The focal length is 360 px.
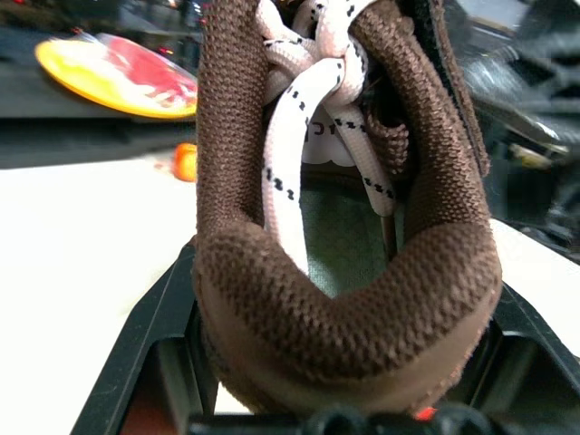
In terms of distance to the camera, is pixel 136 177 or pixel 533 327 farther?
pixel 136 177

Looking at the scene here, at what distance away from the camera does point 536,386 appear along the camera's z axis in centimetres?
6.2

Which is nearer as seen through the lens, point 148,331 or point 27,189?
point 148,331

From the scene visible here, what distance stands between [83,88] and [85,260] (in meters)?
0.171

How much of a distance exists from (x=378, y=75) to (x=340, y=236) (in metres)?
0.042

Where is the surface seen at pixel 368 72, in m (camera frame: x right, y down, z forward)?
(0.014, -0.026, 0.063)

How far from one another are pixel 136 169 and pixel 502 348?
436 millimetres

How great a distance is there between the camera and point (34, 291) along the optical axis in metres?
0.255

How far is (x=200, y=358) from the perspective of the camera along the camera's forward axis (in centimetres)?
6.5

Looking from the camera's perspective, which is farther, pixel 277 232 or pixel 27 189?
pixel 27 189

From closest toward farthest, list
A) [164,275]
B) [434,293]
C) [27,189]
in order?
[434,293] < [164,275] < [27,189]

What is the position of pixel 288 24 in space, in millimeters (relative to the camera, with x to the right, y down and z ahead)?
(0, -36, 66)

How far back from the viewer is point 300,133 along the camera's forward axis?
6.0 cm

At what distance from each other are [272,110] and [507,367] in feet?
0.208

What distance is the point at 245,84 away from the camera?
0.062 m

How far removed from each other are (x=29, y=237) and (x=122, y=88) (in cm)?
18.0

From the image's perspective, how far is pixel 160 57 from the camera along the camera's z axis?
1.412ft

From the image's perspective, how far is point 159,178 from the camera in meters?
0.428

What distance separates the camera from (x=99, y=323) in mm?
250

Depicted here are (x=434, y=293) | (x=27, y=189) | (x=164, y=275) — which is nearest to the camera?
(x=434, y=293)

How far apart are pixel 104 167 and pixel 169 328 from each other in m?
0.412

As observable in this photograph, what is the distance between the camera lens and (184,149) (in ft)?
1.430

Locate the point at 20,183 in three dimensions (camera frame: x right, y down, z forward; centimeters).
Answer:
(-26.3, -3.4, 34.4)
